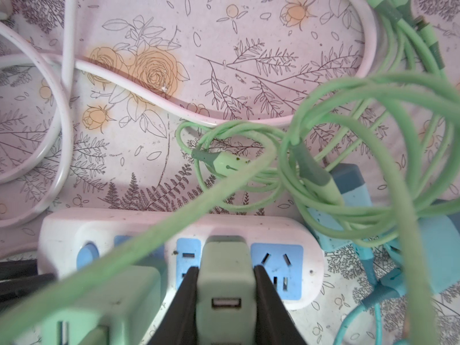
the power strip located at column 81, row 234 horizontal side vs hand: Left
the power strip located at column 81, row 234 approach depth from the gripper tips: 3.4cm
